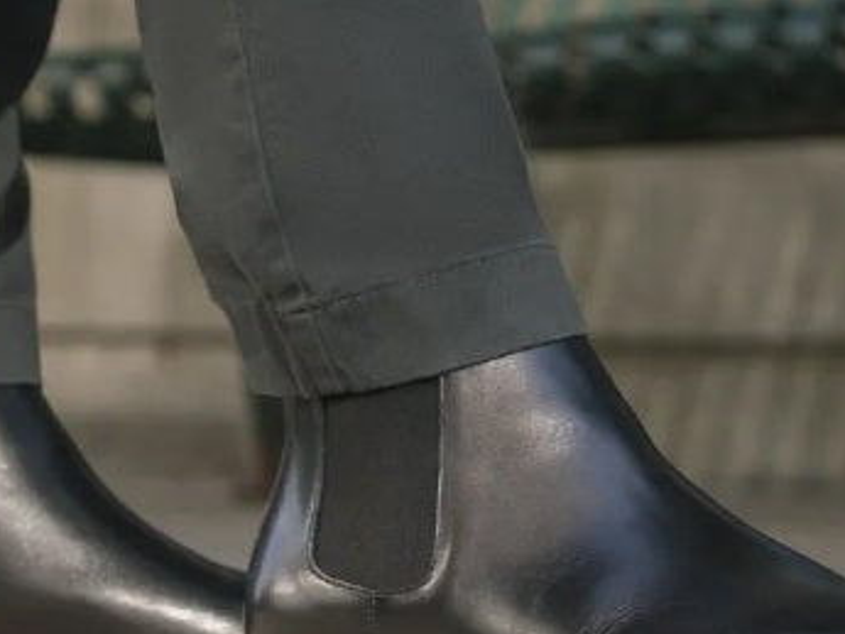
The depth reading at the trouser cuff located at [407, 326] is 1.78 m.
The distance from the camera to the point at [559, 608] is 1.74 m.
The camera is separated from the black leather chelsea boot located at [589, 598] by 1.73 m.
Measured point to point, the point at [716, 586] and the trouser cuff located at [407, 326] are 0.15 m apart.
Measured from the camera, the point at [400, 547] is 1.78 m away.
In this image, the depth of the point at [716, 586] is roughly 1.73 m.
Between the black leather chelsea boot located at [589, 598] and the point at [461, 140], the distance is 0.17 m.
